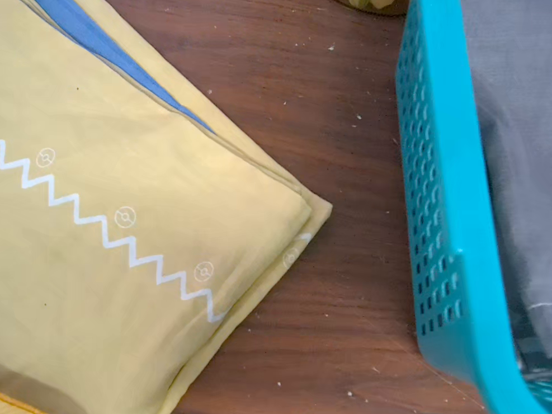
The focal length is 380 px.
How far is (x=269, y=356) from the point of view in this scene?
0.197 m

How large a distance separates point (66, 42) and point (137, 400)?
194 mm

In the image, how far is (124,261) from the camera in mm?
195

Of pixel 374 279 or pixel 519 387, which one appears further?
pixel 374 279

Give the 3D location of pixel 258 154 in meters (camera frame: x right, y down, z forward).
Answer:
(-0.010, -0.029, 0.233)

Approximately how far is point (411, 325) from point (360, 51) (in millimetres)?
180

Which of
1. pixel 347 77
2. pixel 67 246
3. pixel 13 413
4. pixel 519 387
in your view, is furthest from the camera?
pixel 347 77

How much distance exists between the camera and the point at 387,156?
251mm

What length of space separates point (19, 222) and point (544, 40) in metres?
0.294

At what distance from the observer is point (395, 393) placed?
0.199 metres

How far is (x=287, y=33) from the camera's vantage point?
0.904 ft

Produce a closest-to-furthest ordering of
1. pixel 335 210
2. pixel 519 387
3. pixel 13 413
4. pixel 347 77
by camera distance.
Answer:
pixel 519 387
pixel 13 413
pixel 335 210
pixel 347 77

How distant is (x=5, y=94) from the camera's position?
22.0 centimetres

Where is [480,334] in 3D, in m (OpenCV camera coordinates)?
(0.069, 0.040, 0.122)

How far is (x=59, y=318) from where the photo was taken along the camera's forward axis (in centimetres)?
18.5

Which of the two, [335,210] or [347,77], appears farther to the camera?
[347,77]

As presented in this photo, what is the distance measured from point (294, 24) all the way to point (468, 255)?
0.681ft

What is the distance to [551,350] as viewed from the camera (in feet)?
0.542

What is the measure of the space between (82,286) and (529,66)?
0.256 metres

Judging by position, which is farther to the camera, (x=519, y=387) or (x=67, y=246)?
(x=67, y=246)

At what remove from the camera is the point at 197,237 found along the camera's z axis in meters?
0.202

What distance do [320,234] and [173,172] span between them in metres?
0.091

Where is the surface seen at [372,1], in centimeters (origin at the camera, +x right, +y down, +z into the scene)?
(6.8, -13.4, 28.0)
